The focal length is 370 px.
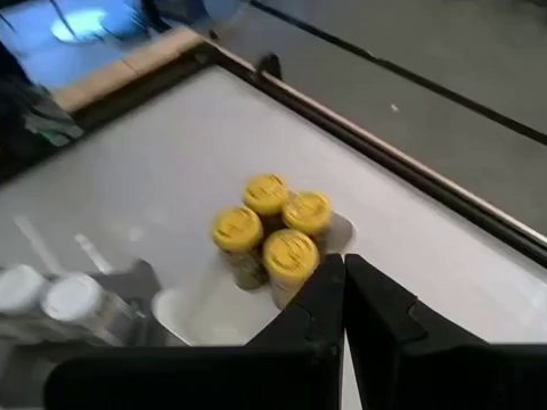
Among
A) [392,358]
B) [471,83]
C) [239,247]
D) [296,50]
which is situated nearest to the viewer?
[392,358]

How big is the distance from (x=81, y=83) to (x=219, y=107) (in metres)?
0.294

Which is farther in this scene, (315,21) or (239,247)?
(315,21)

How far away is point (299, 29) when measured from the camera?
8.190 ft

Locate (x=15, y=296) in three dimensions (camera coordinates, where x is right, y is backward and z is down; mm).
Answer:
(-238, -365, 85)

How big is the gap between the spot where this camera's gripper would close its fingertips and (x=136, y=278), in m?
0.364

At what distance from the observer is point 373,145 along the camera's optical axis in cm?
56.7

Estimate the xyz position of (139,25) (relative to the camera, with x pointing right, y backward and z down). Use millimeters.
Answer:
(-829, -2392, -1121)

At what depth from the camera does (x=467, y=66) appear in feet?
6.681

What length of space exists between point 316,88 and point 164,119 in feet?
5.125

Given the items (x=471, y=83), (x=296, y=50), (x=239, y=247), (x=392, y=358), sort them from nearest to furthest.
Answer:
(x=392, y=358)
(x=239, y=247)
(x=471, y=83)
(x=296, y=50)

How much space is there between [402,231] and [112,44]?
246.3 cm

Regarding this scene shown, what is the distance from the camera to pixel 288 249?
352mm

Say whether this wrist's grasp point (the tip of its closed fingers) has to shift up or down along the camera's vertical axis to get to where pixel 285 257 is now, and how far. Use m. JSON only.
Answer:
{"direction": "down", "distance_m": 0.031}

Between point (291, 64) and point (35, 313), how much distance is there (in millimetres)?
2143

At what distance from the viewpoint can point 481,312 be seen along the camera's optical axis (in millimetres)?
402

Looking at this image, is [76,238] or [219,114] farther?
[219,114]

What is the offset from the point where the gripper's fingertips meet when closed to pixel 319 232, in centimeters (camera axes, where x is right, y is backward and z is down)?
(2.6, -26.7, 0.9)

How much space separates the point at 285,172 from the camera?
568 millimetres

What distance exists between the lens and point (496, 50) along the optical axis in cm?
209.3

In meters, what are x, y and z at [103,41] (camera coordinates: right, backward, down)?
(-1.060, -2.422, -1.025)

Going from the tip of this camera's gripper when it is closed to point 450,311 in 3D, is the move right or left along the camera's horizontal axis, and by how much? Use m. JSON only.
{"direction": "right", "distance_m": 0.184}

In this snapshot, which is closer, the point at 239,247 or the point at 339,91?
the point at 239,247

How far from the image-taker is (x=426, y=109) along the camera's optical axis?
1856mm

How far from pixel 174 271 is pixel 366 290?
1.445 feet

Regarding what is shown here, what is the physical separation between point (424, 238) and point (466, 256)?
5.6cm

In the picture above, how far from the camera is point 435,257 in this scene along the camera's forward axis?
45.0cm
